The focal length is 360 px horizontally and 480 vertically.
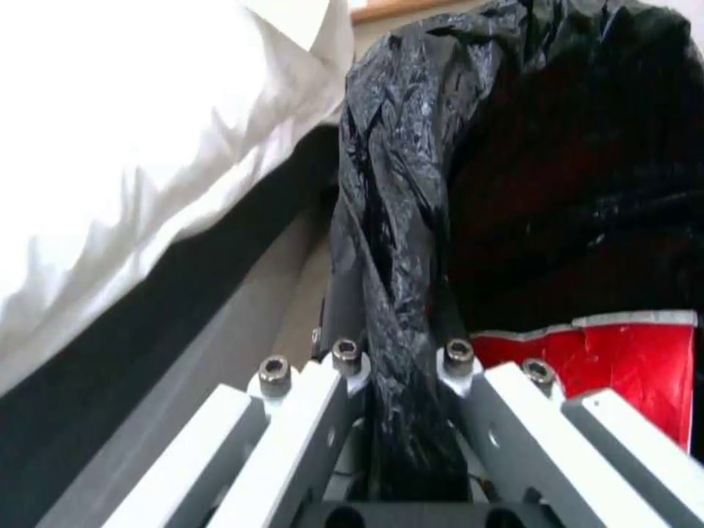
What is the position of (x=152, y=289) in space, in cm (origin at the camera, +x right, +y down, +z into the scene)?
(-23.3, 2.0, 40.9)

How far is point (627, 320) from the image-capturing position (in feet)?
0.656

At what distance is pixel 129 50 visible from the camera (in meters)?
0.329

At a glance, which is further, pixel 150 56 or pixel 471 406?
pixel 150 56

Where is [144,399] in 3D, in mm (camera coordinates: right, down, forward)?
(-246, 117, 416)

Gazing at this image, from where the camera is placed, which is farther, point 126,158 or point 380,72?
point 126,158

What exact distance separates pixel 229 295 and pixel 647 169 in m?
0.511

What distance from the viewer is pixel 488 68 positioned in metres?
0.126

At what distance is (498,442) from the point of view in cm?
8.3

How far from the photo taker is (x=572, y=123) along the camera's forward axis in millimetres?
156

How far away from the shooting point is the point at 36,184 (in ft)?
0.855

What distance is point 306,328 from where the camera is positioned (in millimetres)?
766

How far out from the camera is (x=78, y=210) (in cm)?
28.4

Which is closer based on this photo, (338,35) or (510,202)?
(510,202)

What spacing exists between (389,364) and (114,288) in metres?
0.325

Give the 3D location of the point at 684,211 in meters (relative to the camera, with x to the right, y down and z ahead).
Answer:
(0.160, -0.020, 0.172)

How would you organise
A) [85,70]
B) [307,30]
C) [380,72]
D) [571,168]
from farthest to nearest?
[307,30], [85,70], [571,168], [380,72]

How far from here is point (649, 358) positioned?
194 millimetres

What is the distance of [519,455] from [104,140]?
355 mm

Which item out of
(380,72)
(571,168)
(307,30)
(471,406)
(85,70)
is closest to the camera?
(471,406)

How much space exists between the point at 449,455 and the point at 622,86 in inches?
5.48

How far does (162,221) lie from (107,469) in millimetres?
201

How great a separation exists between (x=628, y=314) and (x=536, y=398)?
167 millimetres
